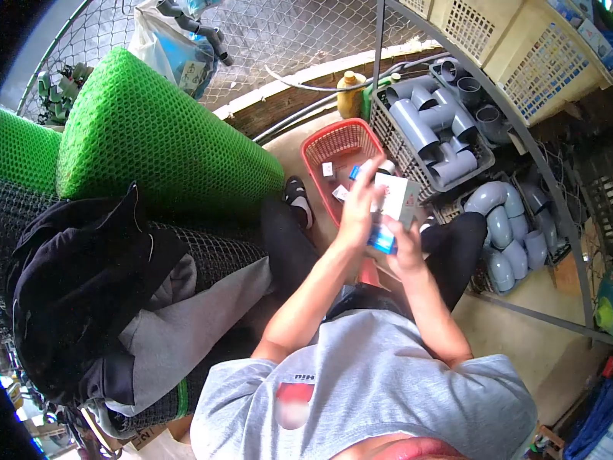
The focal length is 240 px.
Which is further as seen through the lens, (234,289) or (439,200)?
(439,200)

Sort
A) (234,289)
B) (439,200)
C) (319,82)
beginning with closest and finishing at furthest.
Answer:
(234,289) → (439,200) → (319,82)

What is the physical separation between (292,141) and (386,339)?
1.109 meters

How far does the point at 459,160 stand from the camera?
0.730m

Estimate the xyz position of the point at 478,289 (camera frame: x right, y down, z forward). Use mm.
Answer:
(762, 268, 825)

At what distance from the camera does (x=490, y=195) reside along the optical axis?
2.324ft

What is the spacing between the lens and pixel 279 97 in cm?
110.0

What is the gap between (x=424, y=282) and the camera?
0.362 metres

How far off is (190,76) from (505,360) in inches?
43.79

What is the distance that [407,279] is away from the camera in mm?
377

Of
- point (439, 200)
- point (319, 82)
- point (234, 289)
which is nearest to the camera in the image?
point (234, 289)

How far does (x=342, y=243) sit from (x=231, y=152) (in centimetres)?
59.1

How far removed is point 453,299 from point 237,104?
57.62 inches

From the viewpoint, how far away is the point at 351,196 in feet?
1.237

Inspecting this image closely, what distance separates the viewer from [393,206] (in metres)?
0.349

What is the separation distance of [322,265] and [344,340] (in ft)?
0.420

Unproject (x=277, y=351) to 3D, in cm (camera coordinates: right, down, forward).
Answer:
(-5.2, 20.0, 35.4)

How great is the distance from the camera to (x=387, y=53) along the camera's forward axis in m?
0.977

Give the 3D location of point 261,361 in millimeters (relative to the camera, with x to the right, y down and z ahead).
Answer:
(-72, 193, 308)

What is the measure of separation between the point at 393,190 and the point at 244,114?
3.546 ft

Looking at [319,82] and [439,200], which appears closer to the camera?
[439,200]

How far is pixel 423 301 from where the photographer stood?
369mm
